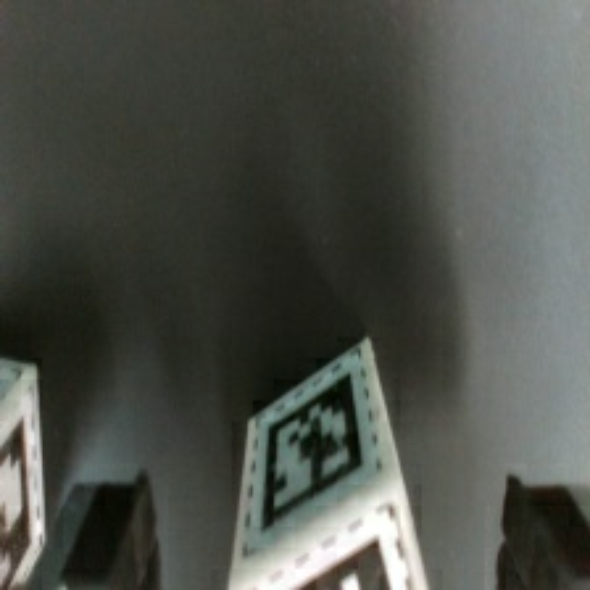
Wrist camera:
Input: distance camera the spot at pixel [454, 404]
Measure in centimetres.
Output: 9.9
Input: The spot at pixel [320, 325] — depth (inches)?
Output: 3.7
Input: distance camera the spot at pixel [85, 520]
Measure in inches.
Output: 2.8
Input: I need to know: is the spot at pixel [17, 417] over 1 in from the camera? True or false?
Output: true
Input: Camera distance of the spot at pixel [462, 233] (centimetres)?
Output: 9.1
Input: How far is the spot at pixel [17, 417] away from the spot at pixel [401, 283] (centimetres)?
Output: 8.5
